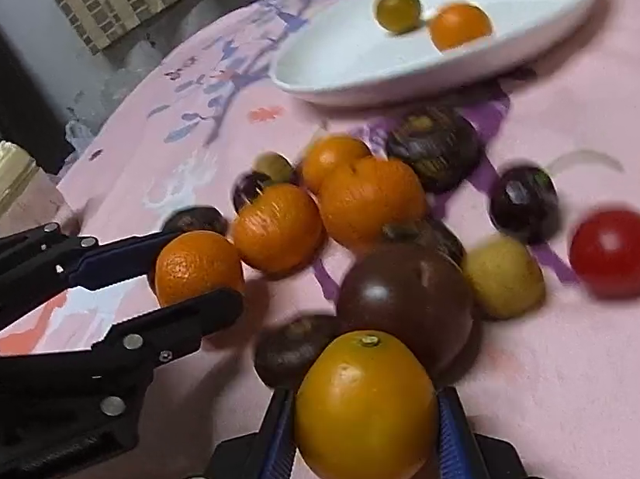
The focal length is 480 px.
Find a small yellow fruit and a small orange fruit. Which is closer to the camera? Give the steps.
Small yellow fruit: at (503, 274), depth: about 14.0 cm
Small orange fruit: at (275, 232), depth: about 20.7 cm
Compare the depths: 14.0 < 20.7
Answer: small yellow fruit
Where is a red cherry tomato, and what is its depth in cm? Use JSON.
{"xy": [616, 250], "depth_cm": 12.5}
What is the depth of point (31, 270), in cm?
16.5
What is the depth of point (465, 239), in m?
0.188
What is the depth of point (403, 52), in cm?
32.5
